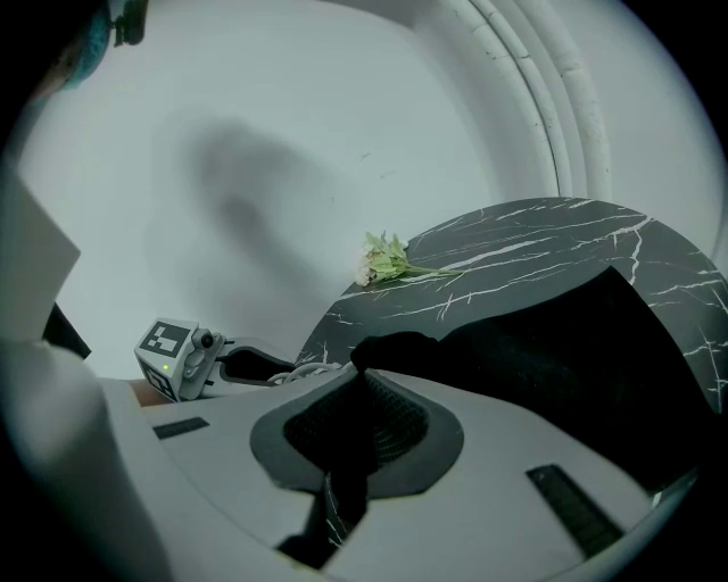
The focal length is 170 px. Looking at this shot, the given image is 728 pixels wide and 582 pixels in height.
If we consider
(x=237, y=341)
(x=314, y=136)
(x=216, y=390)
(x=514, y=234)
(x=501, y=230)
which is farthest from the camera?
(x=314, y=136)

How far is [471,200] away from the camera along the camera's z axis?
23.08 inches

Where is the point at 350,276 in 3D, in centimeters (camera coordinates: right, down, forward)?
(-4.1, -3.5, 50.6)

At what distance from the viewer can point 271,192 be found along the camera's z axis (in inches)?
14.59

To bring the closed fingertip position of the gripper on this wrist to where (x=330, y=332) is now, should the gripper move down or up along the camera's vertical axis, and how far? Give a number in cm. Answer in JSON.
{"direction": "down", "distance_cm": 4.7}

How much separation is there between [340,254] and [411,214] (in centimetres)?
26.2

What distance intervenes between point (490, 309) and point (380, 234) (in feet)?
1.21

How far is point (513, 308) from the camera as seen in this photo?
0.18 m

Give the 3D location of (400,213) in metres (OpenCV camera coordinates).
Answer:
(0.113, -0.235, 0.504)

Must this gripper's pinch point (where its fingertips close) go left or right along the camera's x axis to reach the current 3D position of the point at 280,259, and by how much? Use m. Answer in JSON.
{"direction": "left", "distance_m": 0.213}

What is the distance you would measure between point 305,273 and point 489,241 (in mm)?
447

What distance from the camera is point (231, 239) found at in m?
0.36

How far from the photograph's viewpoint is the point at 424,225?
1.777 ft

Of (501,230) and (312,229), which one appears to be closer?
(501,230)

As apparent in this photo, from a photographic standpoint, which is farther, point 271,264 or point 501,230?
point 271,264

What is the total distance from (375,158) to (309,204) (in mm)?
239

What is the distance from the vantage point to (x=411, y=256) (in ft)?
1.44

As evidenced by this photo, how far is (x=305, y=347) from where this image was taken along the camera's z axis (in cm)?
38.5

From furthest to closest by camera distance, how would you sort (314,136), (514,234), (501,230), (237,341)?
1. (314,136)
2. (501,230)
3. (514,234)
4. (237,341)

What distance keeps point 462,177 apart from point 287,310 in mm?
777

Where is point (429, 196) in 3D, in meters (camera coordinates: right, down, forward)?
(0.219, -0.313, 0.521)

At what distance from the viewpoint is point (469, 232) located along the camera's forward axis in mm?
368

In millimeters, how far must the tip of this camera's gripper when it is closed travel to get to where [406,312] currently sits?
204

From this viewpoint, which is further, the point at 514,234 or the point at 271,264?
the point at 271,264

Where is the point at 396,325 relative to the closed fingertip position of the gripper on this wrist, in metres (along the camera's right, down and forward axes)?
(0.060, 0.009, 0.174)

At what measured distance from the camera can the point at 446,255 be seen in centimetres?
35.3

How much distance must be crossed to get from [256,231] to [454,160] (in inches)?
27.97
